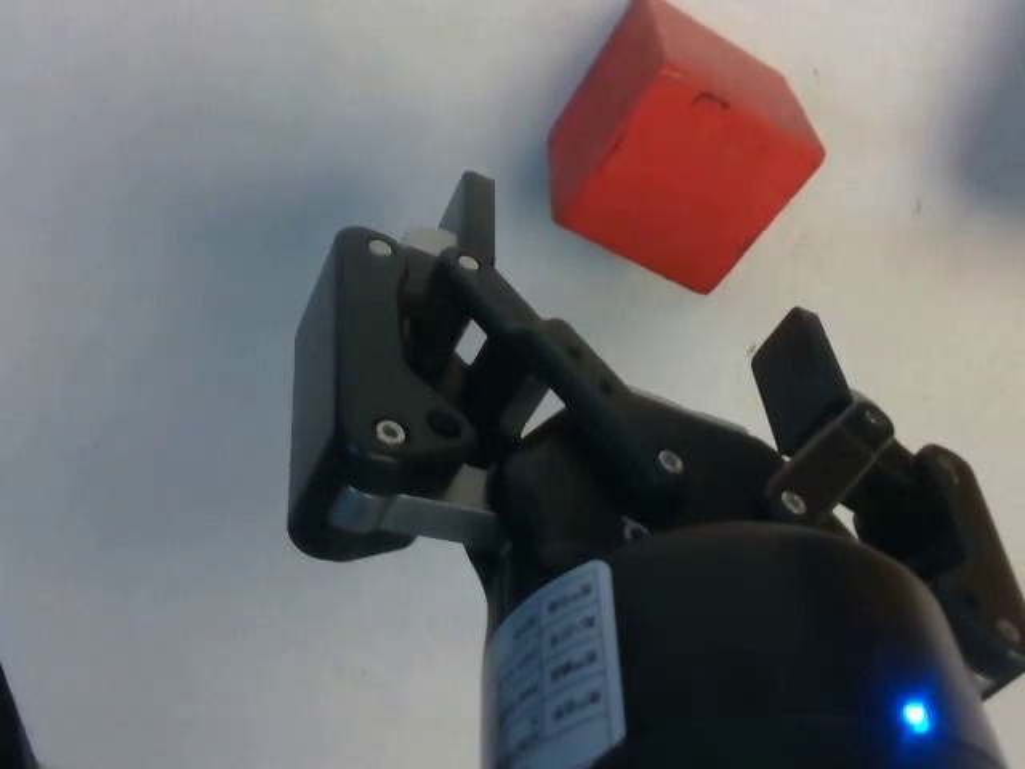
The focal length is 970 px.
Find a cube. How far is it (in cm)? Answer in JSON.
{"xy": [684, 144], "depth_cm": 23.4}
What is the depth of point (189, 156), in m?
0.292
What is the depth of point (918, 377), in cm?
35.2
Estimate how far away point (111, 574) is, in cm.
41.2
